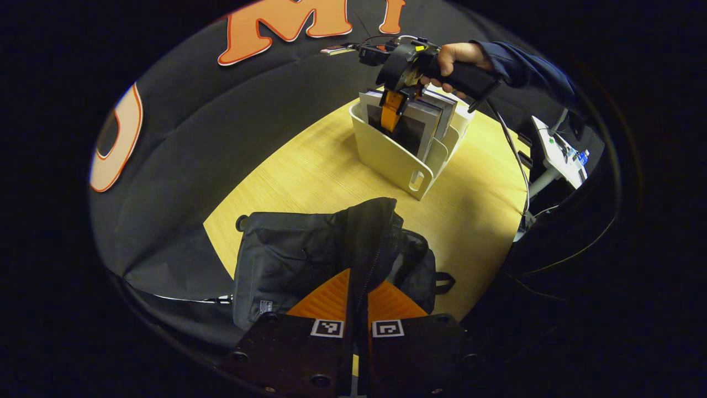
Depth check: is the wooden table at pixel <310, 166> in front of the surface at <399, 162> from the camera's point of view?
no

